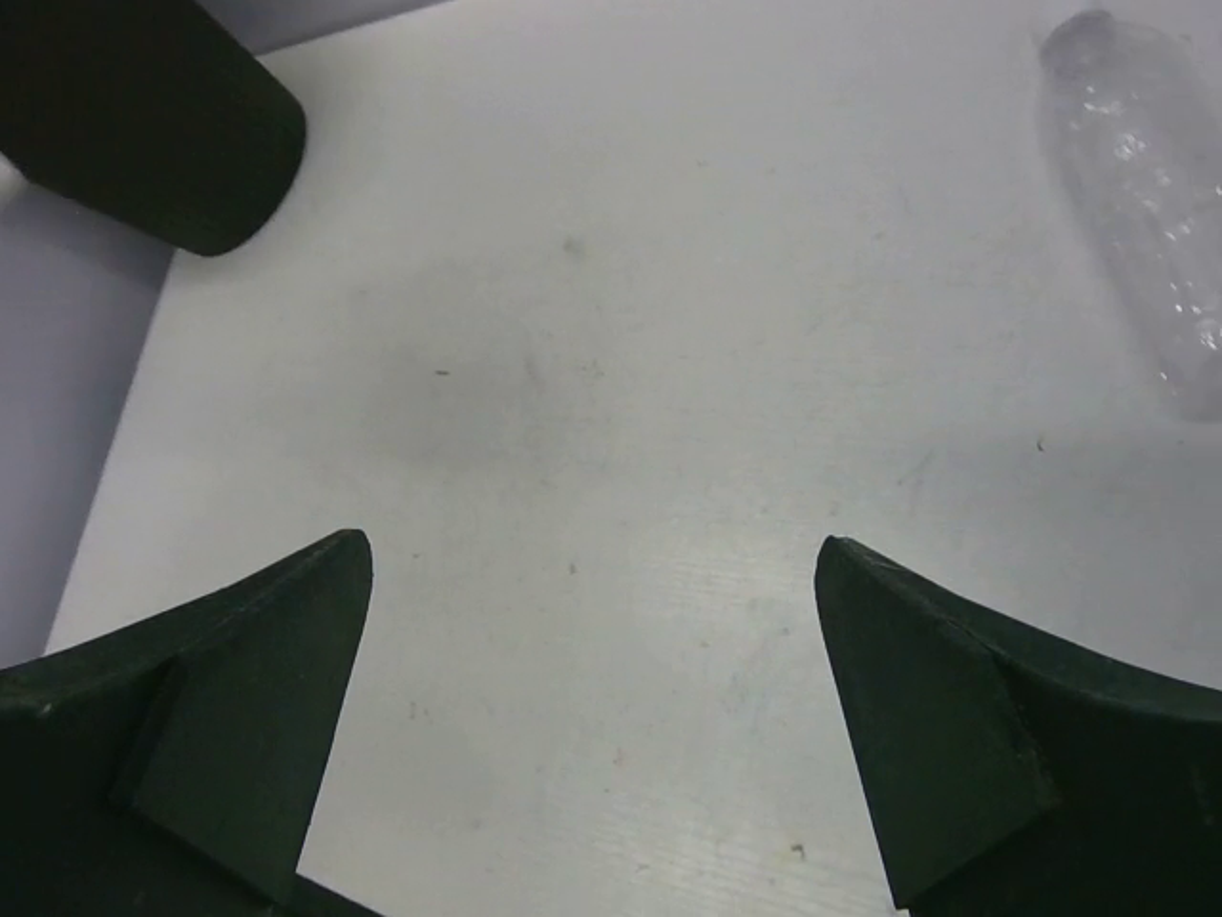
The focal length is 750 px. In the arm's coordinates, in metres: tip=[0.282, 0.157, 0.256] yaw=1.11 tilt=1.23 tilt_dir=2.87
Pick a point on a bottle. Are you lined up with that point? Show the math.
Bottle: at (1131, 125)
Spot straight below the gripper: (841, 640)
Error right in the image ≈ 0.165 m
Error up in the image ≈ 0.244 m
Image right, in the arm's axes = (cos(yaw), sin(yaw)) = (cos(1.11), sin(1.11)) = (0.445, 0.896)
Image up, in the arm's axes = (-sin(yaw), cos(yaw)) = (-0.896, 0.445)
Move = error right * image right + error up * image up = 0.165 * (0.445, 0.896) + 0.244 * (-0.896, 0.445) = (-0.145, 0.256) m
New position = tip + move = (0.282, 0.157) + (-0.145, 0.256) = (0.137, 0.413) m
Length of the move = sqrt((-0.145)^2 + 0.256^2) = 0.294 m
Lined up (within 0.02 m)? 0.294 >= 0.02, so no
